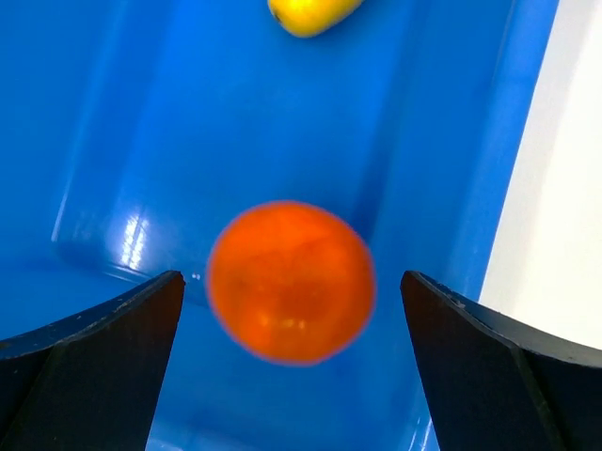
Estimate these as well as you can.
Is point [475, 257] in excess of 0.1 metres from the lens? yep
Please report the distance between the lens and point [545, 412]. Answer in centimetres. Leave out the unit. 6.5
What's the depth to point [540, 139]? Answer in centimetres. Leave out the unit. 27.3
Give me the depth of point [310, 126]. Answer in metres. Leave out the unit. 0.280
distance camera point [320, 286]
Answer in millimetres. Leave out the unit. 177
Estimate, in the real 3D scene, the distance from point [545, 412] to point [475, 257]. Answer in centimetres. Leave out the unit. 9.1
